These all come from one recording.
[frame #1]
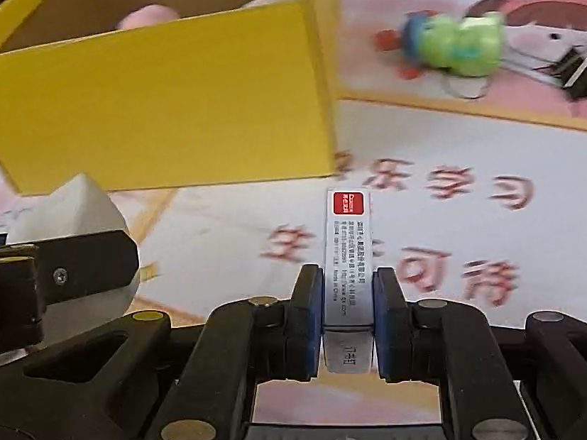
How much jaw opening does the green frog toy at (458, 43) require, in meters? 0.042 metres.
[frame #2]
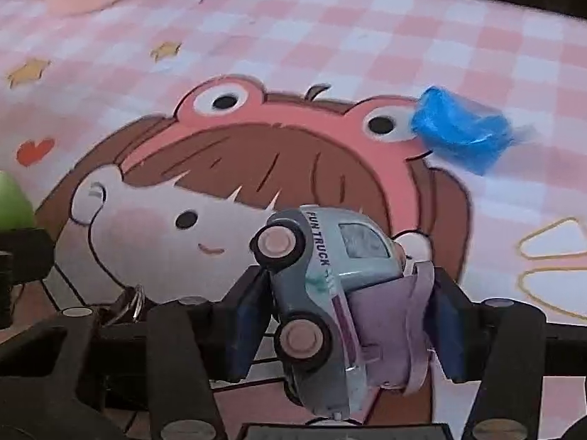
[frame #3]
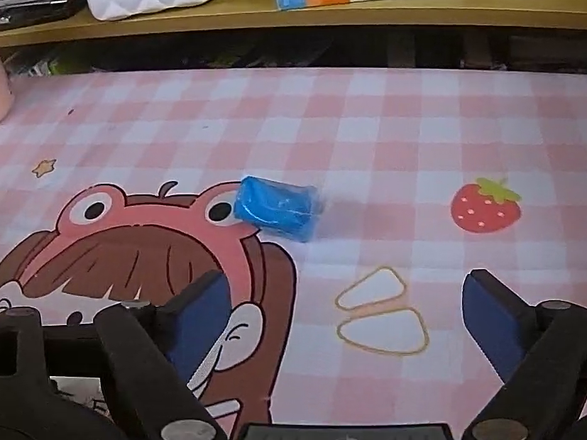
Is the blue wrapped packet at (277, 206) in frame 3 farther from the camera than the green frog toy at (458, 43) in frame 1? No.
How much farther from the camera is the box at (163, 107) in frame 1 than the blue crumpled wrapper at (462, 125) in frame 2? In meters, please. 0.068 metres.
